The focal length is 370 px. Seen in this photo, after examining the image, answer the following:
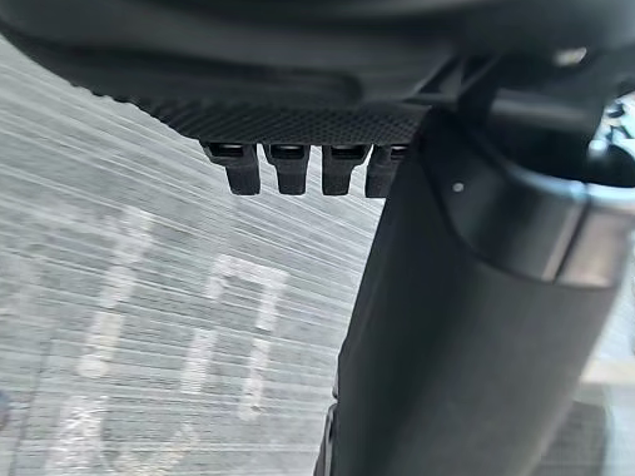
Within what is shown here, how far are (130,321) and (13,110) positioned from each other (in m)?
0.340

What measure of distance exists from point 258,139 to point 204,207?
2.091 ft

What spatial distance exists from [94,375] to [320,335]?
436mm

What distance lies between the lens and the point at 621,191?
0.131 feet

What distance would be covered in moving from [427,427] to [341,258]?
0.851m

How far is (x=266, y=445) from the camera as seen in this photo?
0.689m

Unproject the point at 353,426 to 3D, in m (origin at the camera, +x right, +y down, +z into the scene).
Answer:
(0.006, 0.031, 0.060)

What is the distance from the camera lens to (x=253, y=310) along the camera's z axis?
2.369 feet

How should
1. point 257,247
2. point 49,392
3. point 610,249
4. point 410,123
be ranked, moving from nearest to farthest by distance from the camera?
1. point 610,249
2. point 410,123
3. point 49,392
4. point 257,247

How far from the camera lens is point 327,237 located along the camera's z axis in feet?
2.899

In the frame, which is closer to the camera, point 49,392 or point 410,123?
point 410,123

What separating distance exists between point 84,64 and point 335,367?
843mm

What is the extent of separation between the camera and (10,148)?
517mm

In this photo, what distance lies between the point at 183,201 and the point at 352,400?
0.661 meters

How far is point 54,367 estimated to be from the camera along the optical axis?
50.3 cm

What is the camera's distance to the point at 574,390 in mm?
48

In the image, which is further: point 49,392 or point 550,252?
point 49,392

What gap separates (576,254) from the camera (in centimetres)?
4.0

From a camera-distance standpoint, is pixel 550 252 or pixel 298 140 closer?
pixel 550 252

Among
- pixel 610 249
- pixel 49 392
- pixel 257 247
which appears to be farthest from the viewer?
pixel 257 247

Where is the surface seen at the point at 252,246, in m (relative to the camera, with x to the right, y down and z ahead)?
(-0.130, 0.017, 0.745)

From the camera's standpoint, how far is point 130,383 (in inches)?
22.07

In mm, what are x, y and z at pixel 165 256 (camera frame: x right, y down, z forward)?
(-256, 31, 630)
